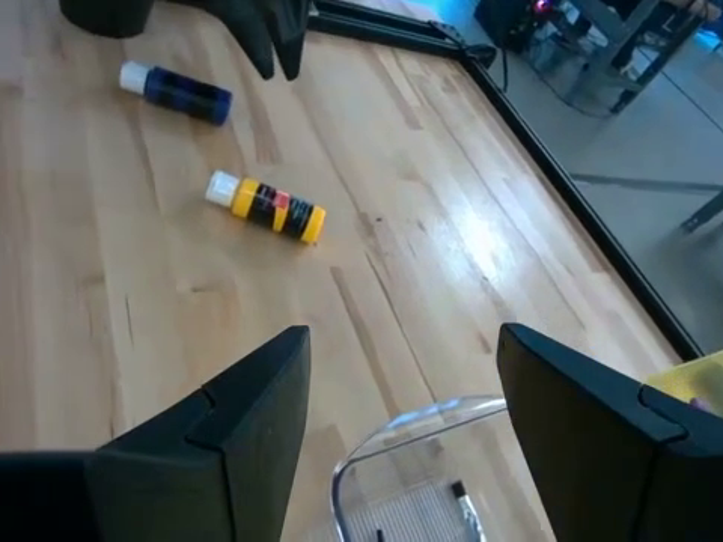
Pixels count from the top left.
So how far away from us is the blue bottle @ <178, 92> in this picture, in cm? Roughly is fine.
Approx. 47 centimetres
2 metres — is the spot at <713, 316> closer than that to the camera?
No
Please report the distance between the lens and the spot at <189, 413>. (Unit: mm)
Approx. 68 millimetres
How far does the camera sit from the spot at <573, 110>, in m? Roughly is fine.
Approx. 3.26 metres
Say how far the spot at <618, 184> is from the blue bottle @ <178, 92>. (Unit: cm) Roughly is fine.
Approx. 296 centimetres
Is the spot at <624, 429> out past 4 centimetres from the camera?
Yes
